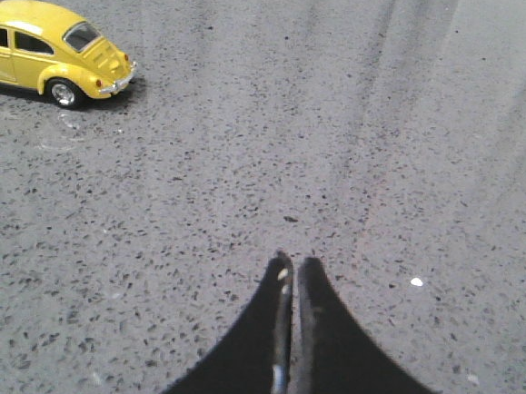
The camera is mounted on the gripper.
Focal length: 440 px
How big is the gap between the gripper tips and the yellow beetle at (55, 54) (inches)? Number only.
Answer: 7.8
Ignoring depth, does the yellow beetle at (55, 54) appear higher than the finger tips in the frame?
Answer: yes
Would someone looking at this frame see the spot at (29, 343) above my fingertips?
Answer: no
